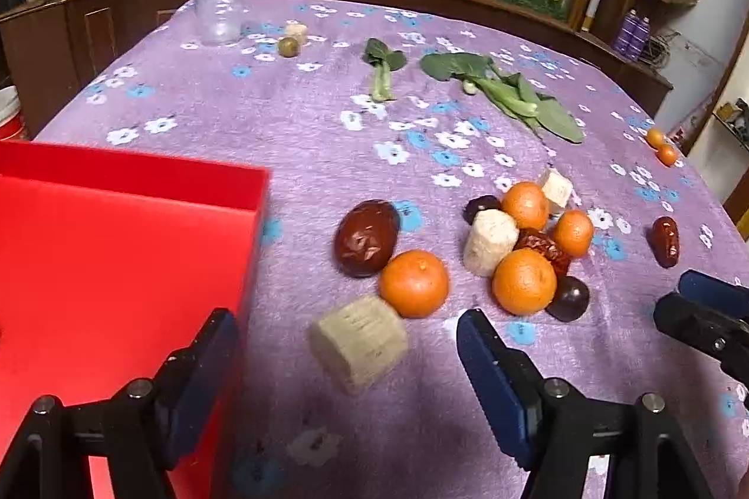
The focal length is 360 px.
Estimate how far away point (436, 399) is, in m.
0.147
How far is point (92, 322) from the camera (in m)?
0.139
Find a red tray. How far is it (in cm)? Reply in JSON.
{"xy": [95, 261], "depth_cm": 16.1}
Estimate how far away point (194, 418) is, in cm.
7.3
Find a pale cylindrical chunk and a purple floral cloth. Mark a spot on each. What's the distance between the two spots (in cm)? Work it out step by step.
Pale cylindrical chunk: at (492, 236), depth ≈ 18.4 cm
Purple floral cloth: at (394, 484), depth ≈ 11.7 cm
Difference in the image plane ≈ 11.4 cm
Depth difference = 18.4 - 11.7 = 6.7 cm
Total distance = √(difference in the image plane² + depth difference²) = √(11.4² + 6.7²) = 13.2 cm
